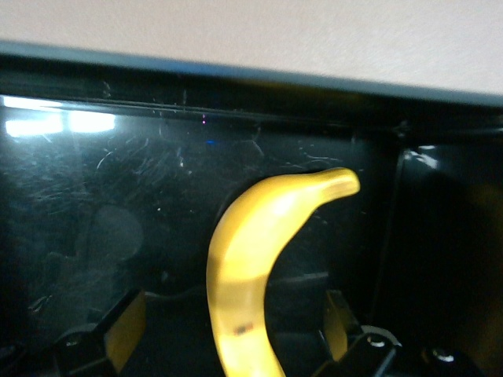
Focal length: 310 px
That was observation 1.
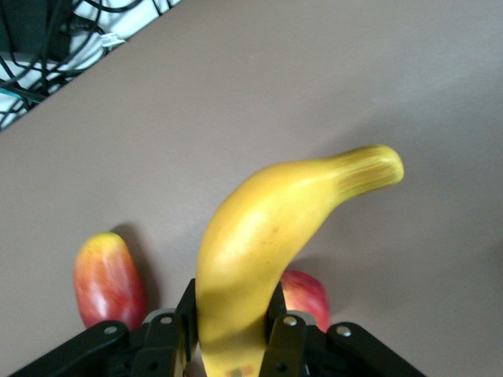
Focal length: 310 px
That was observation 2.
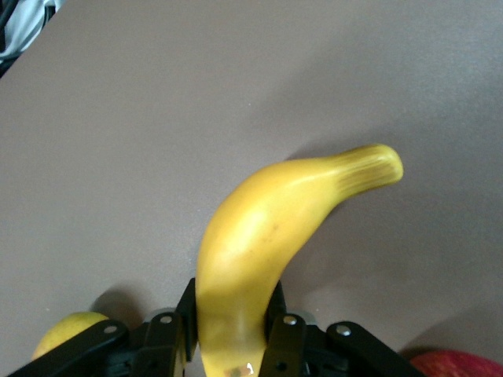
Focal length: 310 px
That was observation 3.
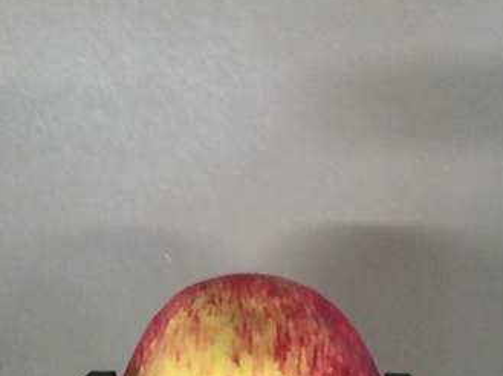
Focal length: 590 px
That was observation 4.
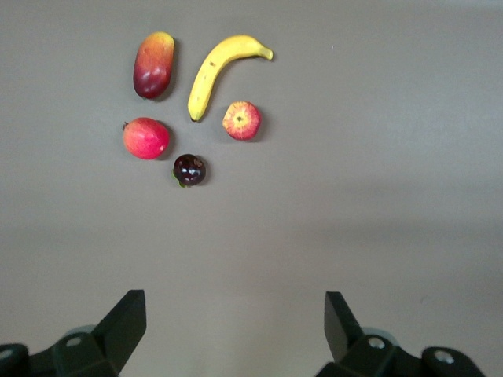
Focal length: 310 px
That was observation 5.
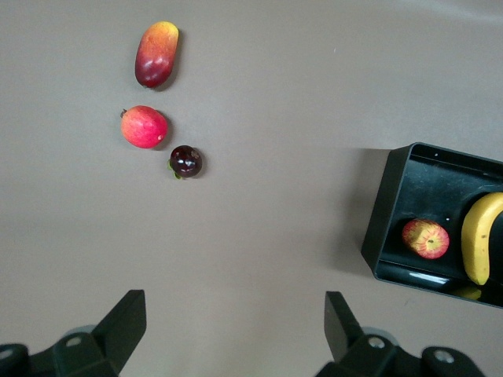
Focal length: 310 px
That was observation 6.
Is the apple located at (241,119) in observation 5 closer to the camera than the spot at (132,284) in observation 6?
yes
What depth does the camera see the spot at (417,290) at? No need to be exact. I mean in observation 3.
0.16 metres
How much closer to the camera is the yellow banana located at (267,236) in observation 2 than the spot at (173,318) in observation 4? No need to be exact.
0.02 metres
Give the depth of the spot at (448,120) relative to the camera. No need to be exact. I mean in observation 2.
0.29 metres
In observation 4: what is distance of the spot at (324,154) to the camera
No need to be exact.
0.23 metres
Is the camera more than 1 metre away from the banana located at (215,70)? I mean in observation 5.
no
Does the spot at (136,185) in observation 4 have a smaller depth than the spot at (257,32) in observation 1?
no
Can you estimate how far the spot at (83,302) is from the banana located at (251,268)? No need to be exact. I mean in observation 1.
0.12 metres
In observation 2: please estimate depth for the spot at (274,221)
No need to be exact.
0.12 metres
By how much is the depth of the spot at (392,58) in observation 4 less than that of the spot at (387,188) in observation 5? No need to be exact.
0.36 metres
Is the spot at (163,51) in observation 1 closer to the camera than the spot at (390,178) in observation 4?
yes
